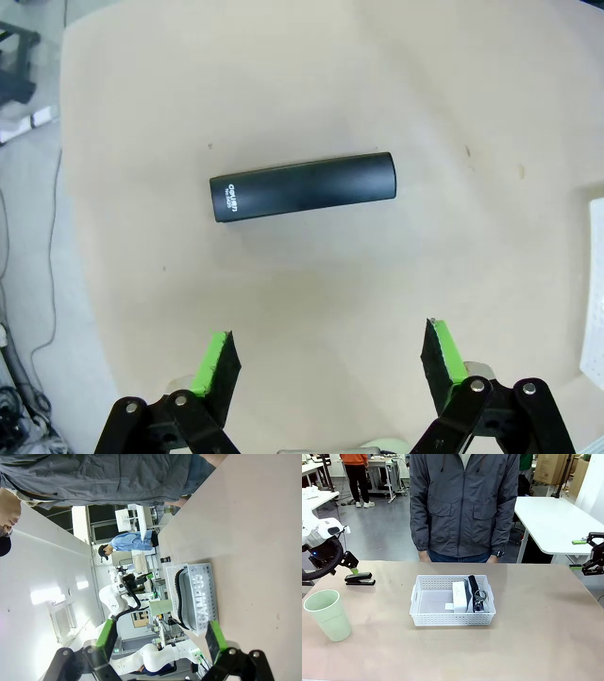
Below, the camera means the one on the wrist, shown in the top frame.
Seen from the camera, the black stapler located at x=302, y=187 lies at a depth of 19.4cm.
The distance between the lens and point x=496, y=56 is 23.4cm.
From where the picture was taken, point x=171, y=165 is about 23.4cm away.
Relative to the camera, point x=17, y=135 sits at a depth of 98.1cm.
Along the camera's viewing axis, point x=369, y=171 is 19.0cm out.
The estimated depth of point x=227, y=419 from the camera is 26.1cm.
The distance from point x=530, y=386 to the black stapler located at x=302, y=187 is 15.2cm.
